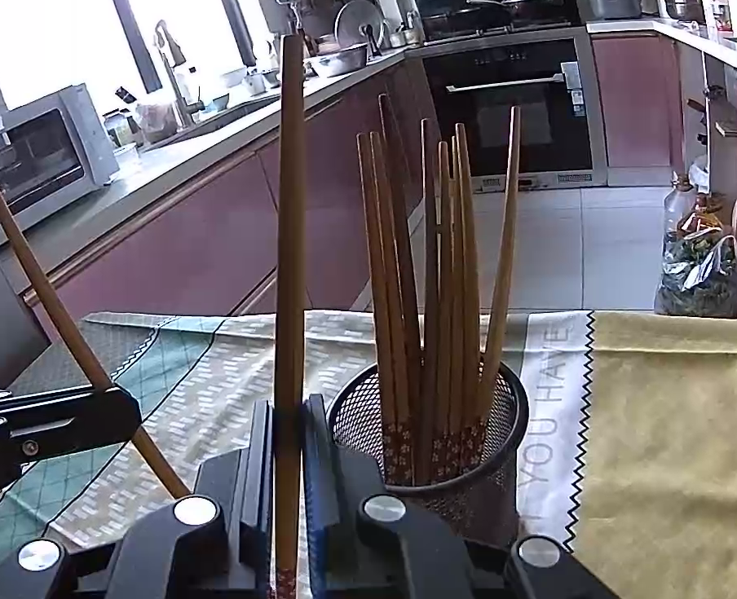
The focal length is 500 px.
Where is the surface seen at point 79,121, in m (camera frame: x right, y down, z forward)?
(-0.599, -0.382, 0.883)

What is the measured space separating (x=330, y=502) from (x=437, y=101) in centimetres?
247.5

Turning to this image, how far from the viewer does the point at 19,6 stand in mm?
1122

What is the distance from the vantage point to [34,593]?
0.050 metres

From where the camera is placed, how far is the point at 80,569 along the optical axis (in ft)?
0.208

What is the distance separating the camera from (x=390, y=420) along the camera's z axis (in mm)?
236

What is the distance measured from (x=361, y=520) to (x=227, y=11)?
2615 millimetres

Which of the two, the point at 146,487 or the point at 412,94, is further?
the point at 412,94

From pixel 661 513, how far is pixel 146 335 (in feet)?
1.699

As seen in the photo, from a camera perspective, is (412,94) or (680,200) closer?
(680,200)

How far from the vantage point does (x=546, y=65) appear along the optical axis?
202.9cm

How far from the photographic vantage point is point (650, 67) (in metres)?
1.826

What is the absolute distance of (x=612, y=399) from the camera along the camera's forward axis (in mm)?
302

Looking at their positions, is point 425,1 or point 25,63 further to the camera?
point 425,1

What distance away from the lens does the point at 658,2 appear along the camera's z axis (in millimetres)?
1800

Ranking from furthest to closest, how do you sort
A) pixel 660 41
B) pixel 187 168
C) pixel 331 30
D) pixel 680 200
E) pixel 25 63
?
1. pixel 331 30
2. pixel 660 41
3. pixel 680 200
4. pixel 25 63
5. pixel 187 168

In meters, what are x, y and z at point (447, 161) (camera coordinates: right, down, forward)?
(0.042, -0.070, 0.248)

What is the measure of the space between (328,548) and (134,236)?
3.030ft

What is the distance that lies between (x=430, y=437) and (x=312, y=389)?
6.74 inches

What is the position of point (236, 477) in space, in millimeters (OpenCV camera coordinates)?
(-24, 34, 89)

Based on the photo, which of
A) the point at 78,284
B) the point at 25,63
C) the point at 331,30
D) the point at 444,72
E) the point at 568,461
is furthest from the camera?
the point at 331,30

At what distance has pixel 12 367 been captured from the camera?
56.4 cm

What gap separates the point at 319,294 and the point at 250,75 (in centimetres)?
111.3
